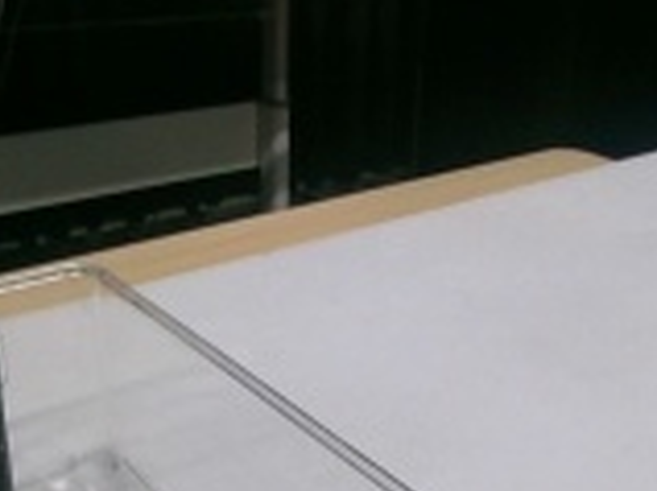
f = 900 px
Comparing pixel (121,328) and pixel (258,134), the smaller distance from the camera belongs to pixel (121,328).
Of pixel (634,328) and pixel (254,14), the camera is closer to pixel (634,328).
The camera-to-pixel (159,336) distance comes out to 29.8 cm.
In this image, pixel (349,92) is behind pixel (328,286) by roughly 190.8 cm.
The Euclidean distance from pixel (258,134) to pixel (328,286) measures 167.0 cm.
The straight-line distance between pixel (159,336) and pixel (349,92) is 215.2 cm.
